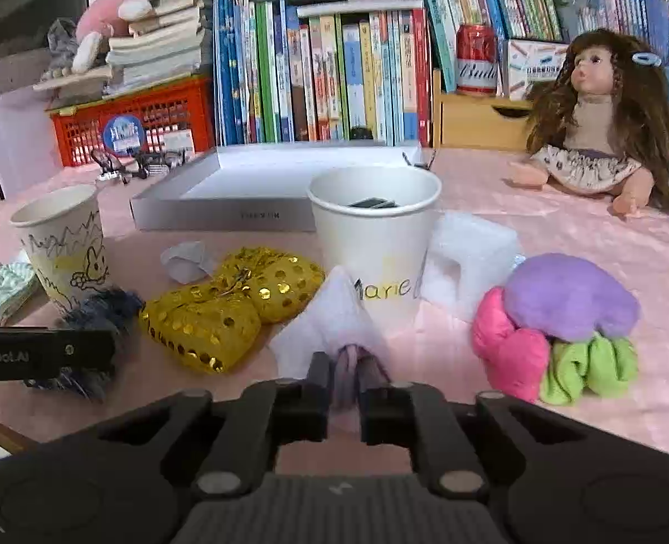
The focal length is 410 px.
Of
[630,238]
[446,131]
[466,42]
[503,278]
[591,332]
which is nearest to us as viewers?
[591,332]

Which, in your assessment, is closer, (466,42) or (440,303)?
(440,303)

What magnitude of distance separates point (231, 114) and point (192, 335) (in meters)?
0.546

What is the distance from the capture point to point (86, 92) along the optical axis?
641 millimetres

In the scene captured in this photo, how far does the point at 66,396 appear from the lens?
210 millimetres

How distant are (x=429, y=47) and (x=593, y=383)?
0.604m

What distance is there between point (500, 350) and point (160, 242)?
32.6cm

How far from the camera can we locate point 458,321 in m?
0.257

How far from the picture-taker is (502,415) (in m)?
0.075

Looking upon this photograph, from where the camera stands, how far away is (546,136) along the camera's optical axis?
1.545 ft

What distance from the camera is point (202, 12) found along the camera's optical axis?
1.931 feet

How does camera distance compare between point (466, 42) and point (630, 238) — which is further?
point (466, 42)

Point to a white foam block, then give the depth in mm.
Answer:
(475, 254), 245 mm

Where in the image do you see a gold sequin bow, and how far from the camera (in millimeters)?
(230, 315), 220 millimeters

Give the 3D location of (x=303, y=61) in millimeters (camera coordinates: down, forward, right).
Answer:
(-346, 620, -52)

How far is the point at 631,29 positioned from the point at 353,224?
0.671m

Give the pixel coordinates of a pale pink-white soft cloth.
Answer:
(330, 321)

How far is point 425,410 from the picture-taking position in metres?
0.082

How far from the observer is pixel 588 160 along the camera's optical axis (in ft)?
1.388

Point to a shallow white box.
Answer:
(258,187)

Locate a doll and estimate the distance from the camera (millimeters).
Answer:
[598,131], 411 millimeters

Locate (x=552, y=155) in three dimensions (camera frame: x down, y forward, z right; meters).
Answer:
(-0.146, 0.459, 0.276)
